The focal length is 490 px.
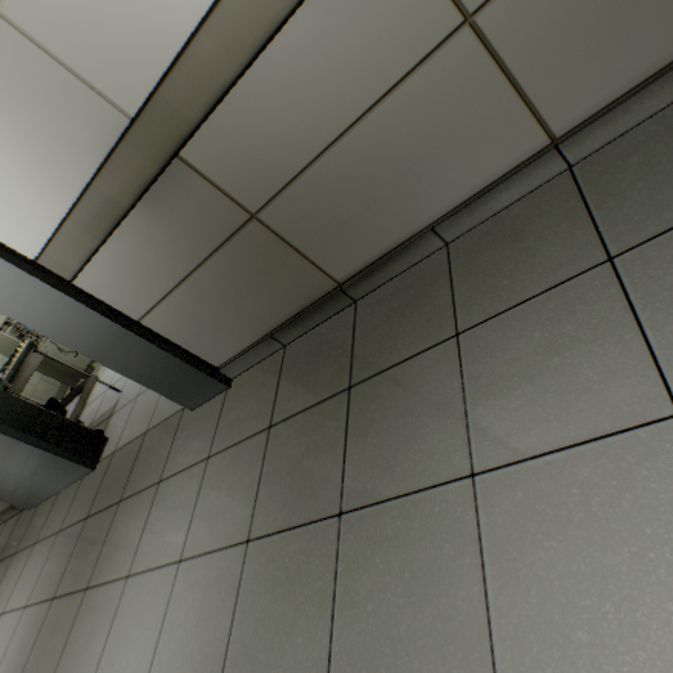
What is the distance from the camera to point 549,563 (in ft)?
3.54

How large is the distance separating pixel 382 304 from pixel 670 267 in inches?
41.9

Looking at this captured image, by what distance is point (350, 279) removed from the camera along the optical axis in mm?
2175

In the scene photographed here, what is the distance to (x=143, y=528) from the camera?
8.65ft

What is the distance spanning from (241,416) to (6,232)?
134 centimetres

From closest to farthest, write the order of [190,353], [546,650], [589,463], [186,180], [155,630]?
[546,650]
[589,463]
[186,180]
[155,630]
[190,353]

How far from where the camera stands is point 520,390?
1.36 metres

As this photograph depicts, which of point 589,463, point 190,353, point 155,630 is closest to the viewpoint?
point 589,463

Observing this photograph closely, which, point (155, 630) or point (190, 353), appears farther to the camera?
point (190, 353)

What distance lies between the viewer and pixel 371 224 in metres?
1.94

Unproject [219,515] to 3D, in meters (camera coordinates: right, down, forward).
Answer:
(-0.51, 0.78, 2.14)

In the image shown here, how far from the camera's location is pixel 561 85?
150 centimetres

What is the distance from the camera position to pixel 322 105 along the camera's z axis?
1599mm

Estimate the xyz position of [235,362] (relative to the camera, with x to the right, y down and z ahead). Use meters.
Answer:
(-0.56, 0.14, 2.68)

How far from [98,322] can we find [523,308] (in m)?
1.98

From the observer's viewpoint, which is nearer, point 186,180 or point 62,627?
point 186,180

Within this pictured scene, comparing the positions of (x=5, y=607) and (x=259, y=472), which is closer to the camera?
(x=259, y=472)

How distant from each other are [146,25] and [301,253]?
96 centimetres

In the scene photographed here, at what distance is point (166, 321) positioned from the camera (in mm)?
2489

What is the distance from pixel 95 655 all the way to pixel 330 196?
2.34m

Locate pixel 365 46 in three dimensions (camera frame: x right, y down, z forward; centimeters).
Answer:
(9, -87, 146)

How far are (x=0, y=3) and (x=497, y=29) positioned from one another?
4.84 ft

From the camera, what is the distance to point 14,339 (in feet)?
17.0
